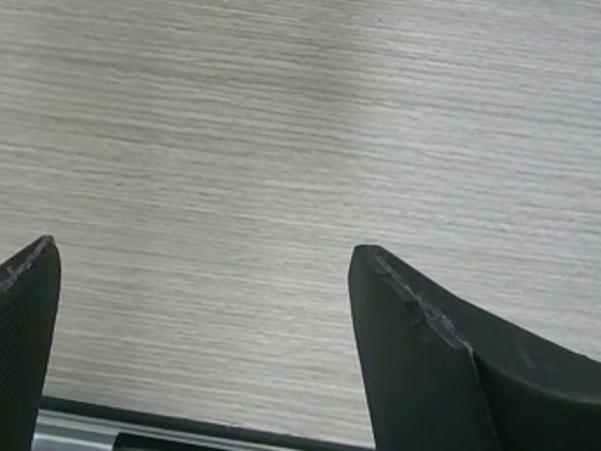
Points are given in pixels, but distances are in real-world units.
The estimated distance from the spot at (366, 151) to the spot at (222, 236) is 0.072 metres.
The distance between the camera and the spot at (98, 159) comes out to 0.288 metres.
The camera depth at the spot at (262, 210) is 0.297 metres.
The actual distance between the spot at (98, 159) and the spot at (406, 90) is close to 0.133 metres.
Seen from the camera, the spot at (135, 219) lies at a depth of 0.296 metres.
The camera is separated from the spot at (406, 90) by 0.283 metres.
